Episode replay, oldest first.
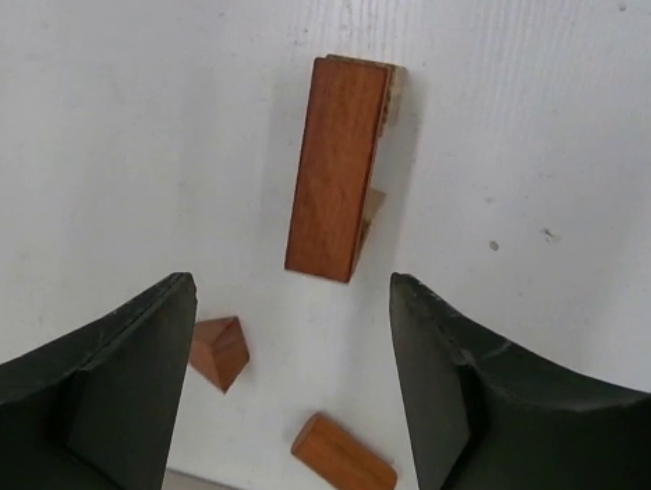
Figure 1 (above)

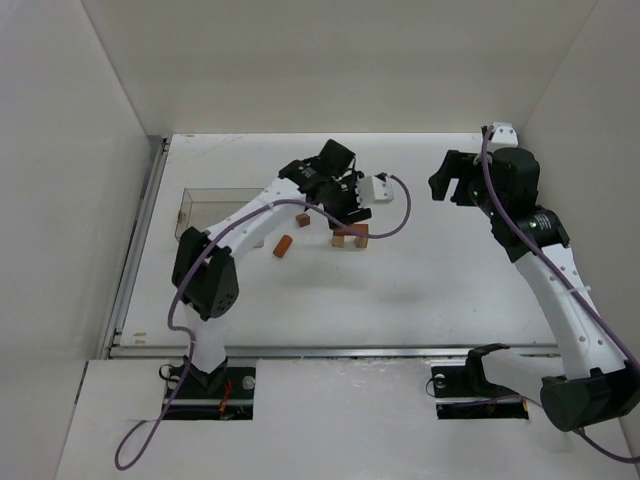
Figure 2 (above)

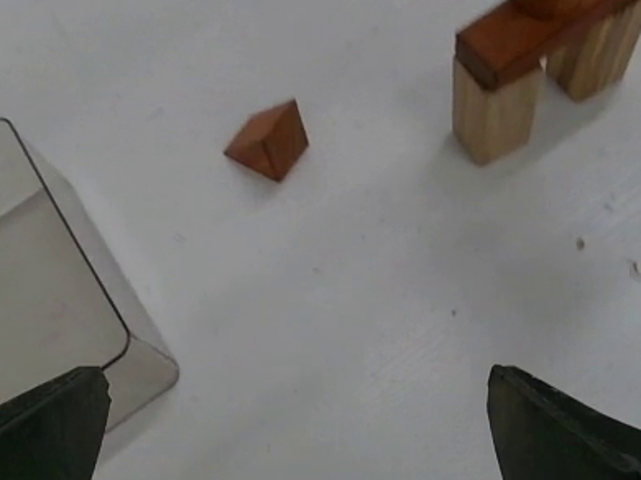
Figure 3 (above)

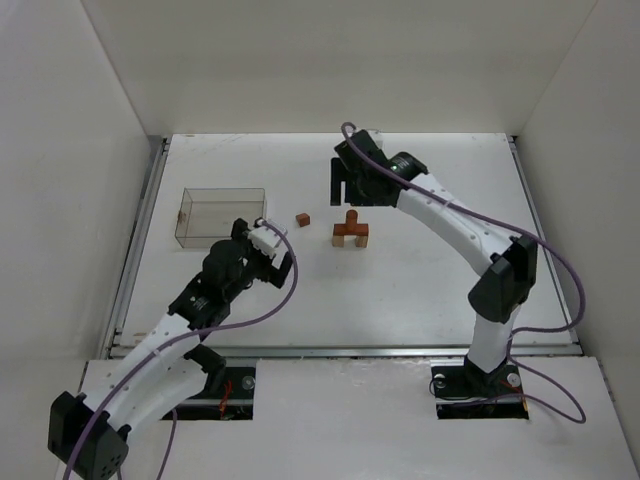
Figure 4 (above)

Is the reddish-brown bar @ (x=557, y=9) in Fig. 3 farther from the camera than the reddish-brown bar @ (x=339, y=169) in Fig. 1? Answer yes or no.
Yes

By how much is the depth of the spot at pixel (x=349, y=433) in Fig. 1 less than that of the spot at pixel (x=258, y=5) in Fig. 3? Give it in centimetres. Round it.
9 centimetres

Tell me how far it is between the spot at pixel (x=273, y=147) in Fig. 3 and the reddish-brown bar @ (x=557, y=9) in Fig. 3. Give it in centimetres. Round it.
15 centimetres

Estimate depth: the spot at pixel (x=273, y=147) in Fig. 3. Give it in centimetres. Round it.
34 centimetres

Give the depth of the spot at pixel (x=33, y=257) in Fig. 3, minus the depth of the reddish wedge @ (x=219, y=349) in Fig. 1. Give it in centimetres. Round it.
6 centimetres

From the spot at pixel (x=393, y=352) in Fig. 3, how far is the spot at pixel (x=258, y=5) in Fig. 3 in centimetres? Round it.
24 centimetres

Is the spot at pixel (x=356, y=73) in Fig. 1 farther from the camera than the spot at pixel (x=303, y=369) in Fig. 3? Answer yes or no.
No

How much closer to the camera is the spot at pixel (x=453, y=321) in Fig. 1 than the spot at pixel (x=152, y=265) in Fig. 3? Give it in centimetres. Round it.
25 centimetres

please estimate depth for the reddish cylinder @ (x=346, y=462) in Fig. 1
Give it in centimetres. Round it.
32 centimetres

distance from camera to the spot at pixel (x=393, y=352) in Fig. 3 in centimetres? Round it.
31 centimetres

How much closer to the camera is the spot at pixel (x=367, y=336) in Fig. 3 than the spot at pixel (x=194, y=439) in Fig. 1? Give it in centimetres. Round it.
5 centimetres

